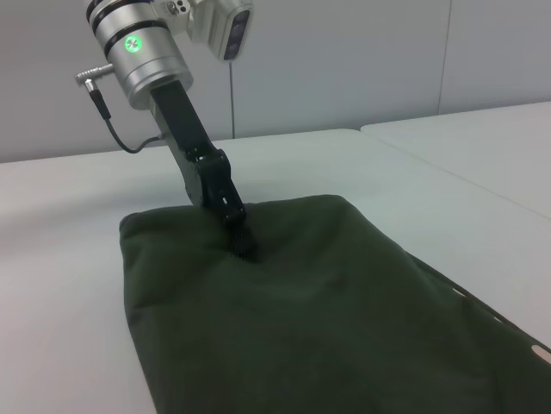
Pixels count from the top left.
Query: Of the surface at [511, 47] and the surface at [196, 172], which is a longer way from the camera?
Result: the surface at [511, 47]
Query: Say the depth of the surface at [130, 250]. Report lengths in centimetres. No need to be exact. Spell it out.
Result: forty-five centimetres
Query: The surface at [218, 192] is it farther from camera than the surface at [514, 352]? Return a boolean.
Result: true
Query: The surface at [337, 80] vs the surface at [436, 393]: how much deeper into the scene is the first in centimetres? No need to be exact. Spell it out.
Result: fifty-eight centimetres
